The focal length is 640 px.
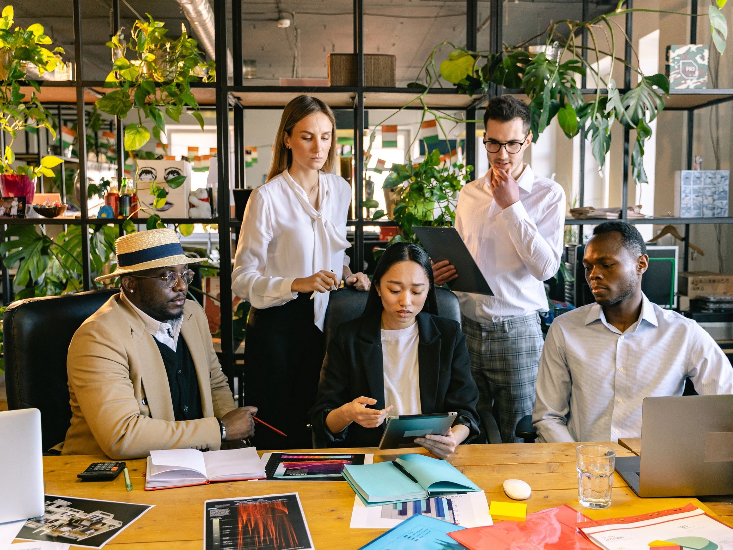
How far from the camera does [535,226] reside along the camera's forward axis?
89.4 inches

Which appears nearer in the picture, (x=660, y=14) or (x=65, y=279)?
(x=65, y=279)

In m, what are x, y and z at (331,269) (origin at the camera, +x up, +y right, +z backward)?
(0.02, -0.13, -2.45)

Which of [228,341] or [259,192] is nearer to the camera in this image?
[259,192]

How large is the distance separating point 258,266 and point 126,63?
3.74ft

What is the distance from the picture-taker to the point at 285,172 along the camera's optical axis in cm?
238

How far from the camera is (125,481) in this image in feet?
4.68

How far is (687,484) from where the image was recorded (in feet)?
4.34

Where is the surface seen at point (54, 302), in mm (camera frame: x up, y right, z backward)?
(-79, -911, -1900)

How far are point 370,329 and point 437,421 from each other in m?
0.50

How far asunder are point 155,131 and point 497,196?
1.67 meters

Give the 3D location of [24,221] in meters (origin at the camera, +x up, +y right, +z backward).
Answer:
(0.24, -1.52, -2.89)

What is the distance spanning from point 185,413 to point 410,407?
68 centimetres

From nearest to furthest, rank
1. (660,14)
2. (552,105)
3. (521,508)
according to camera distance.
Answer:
(521,508)
(552,105)
(660,14)

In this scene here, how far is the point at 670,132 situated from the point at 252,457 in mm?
4063

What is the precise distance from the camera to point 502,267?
2350 millimetres

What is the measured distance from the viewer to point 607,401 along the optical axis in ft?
6.07

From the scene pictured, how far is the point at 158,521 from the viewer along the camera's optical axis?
125 centimetres

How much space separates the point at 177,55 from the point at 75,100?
0.65 meters

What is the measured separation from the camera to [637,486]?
1.37 metres

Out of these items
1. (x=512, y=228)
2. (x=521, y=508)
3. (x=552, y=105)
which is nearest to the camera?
(x=521, y=508)

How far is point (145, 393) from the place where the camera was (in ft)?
5.90
